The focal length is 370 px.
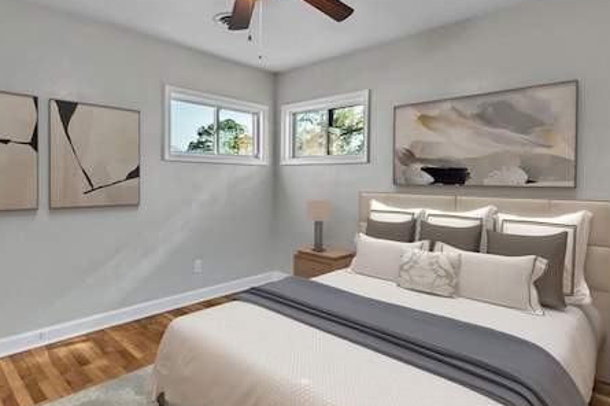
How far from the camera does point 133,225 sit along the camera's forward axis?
142 inches

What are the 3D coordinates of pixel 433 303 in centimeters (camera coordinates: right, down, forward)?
(80, 62, 233)

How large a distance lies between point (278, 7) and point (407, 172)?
1835mm

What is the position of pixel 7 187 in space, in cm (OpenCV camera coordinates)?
(-223, -13, 285)

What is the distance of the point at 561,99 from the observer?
2.62 metres

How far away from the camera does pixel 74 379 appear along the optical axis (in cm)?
264

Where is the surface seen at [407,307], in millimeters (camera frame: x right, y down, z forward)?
(602, 606, 2199)

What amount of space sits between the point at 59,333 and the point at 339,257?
2.48 metres

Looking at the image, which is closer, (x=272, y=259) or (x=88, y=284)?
(x=88, y=284)

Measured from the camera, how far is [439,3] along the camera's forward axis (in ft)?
9.14

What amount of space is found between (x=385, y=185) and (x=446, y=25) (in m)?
1.56

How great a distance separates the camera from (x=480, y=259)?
2410 mm

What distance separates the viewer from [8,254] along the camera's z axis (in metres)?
2.93

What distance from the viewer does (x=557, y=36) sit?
2.63m

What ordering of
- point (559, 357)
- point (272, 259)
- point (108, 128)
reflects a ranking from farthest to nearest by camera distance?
point (272, 259) > point (108, 128) > point (559, 357)

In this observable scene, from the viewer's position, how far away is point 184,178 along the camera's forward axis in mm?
3951

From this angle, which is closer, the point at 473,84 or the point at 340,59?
the point at 473,84

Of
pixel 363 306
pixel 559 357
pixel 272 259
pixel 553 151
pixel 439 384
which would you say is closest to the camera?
pixel 439 384

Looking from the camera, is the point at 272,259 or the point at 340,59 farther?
the point at 272,259

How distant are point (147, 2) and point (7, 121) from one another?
1.38 metres

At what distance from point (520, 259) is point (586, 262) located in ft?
2.17

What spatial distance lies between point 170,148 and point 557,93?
3446mm

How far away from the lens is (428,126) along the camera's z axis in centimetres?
335
